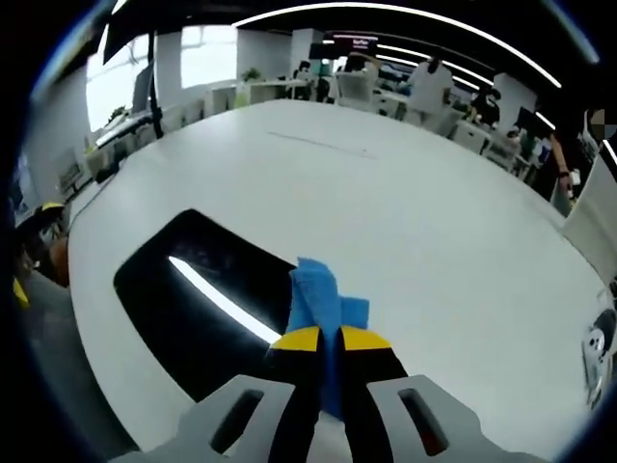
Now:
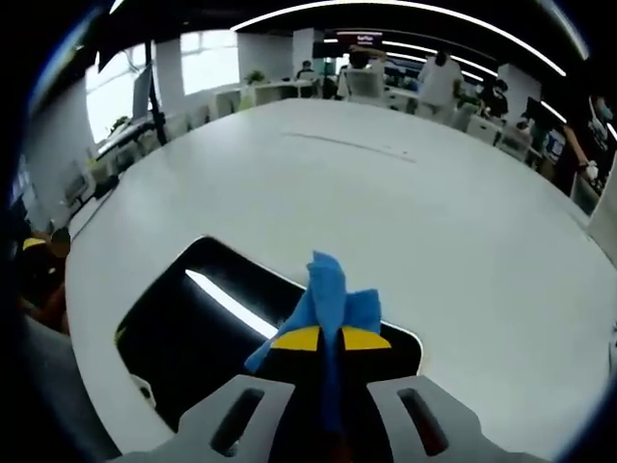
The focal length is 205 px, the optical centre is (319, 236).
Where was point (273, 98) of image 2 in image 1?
[267, 97]
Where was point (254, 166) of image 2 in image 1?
[234, 161]
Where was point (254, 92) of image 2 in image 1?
[250, 89]
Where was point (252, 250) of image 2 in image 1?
[221, 220]
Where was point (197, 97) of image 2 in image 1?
[194, 91]
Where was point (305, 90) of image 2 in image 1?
[299, 90]
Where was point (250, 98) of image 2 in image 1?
[245, 96]
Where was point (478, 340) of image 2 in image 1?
[392, 298]
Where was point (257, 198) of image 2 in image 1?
[232, 185]
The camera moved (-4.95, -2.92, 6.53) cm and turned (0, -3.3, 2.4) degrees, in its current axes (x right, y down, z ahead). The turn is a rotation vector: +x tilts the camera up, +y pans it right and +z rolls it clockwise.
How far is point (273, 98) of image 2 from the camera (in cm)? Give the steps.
Match in image 1: (267, 97)
Lens distortion: too large to triangulate
Estimated depth ≈ 329.3 cm
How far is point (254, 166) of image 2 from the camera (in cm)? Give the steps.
Match in image 1: (234, 161)
Lens distortion: too large to triangulate
Estimated depth ≈ 31.3 cm
